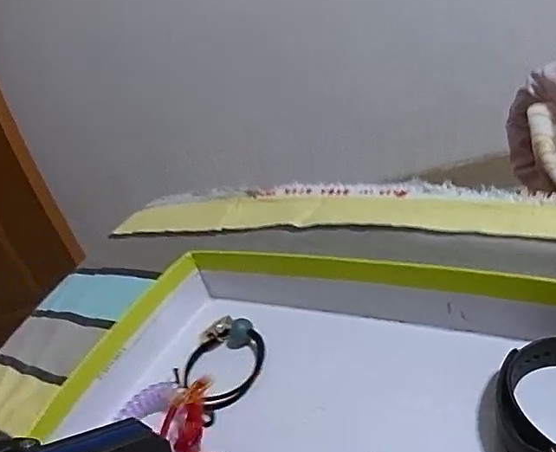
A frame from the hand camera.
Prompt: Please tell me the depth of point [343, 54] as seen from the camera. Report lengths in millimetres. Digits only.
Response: 1185

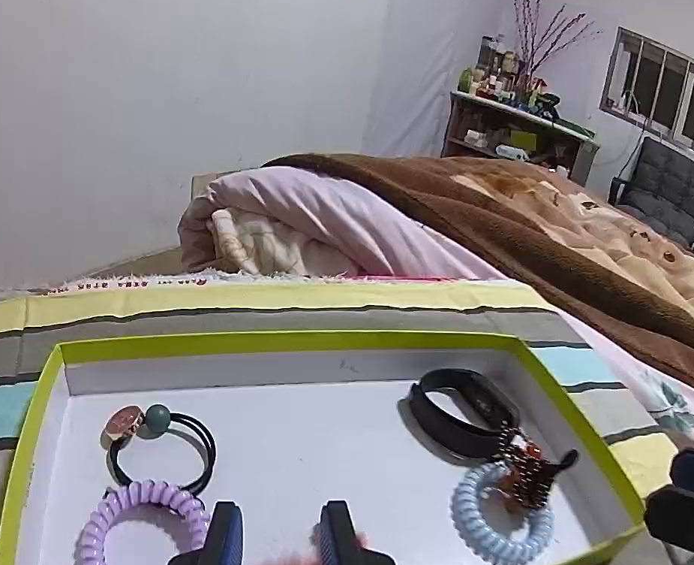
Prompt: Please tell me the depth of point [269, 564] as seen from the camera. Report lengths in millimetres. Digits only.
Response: 154

